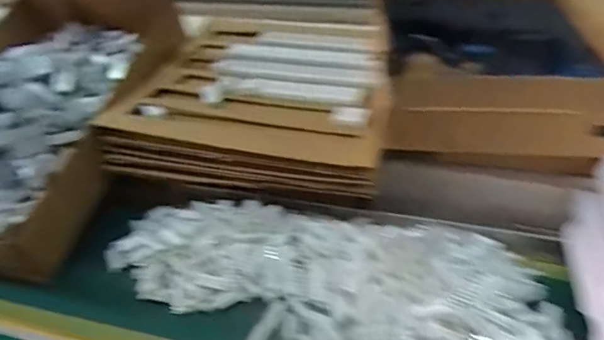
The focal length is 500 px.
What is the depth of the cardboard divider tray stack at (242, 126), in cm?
57.2
